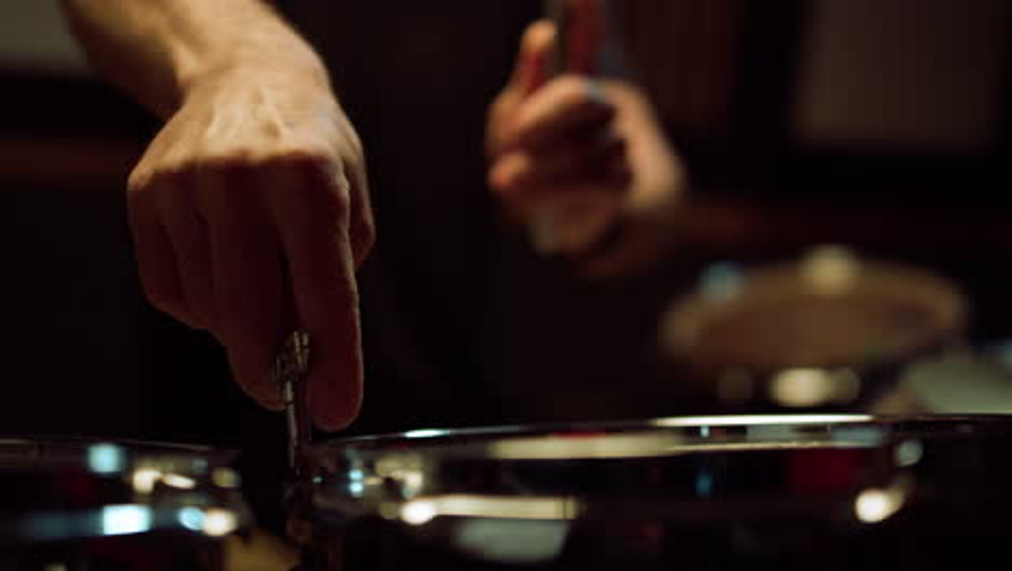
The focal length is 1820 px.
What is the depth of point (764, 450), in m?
0.623
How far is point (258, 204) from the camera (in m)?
0.699
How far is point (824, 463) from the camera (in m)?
0.620
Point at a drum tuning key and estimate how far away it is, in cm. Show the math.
Position in the image: (295, 394)
Endpoints: (293, 332), (297, 476)
Apparent size = sqrt((297 - 293)^2 + (476 - 332)^2) = 144 px
Physical size ≈ 5.6 cm
Depth = focal length * physical size / apparent size = 1820 * 5.6 / 144 = 70.8 cm
